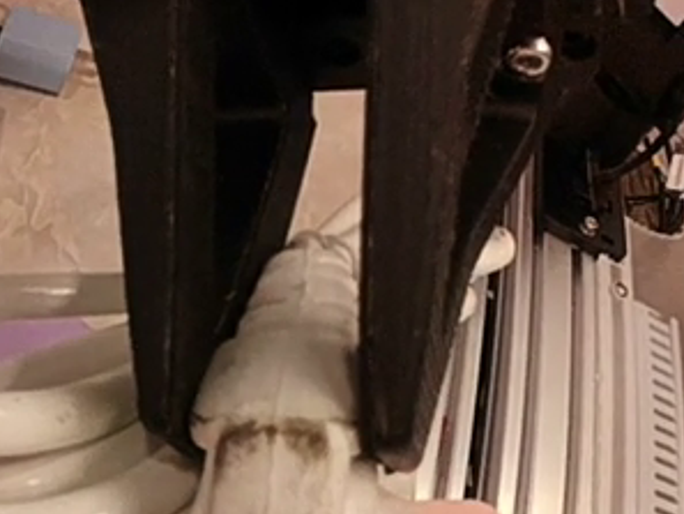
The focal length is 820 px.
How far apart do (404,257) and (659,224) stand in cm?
54.1

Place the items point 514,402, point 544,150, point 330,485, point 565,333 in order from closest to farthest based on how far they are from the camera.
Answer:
point 330,485
point 514,402
point 565,333
point 544,150

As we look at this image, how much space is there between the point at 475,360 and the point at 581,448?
0.075m

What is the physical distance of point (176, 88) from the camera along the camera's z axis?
0.087 meters

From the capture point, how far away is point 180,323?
0.087m

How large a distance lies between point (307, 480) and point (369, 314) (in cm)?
1.7

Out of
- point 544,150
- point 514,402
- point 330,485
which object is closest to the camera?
point 330,485

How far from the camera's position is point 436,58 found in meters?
0.080

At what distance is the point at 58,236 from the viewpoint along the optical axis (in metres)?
0.369

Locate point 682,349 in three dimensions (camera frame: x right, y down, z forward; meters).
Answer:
(0.225, 0.055, 0.503)

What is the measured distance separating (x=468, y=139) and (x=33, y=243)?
12.49 inches

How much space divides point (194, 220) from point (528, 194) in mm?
463

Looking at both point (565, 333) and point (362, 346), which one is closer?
point (362, 346)

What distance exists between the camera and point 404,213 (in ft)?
0.264

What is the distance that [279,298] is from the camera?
9.8 centimetres

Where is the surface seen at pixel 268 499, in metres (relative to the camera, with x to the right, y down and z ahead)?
(-0.007, 0.023, 0.075)

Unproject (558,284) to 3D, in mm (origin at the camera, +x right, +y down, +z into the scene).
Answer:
(133, 15, 489)

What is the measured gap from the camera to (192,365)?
0.089 metres

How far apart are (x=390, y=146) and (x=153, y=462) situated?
0.045m

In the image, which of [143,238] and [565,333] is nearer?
[143,238]

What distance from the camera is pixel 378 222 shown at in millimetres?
81

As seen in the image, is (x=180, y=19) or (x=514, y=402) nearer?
(x=180, y=19)

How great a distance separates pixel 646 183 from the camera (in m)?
0.582
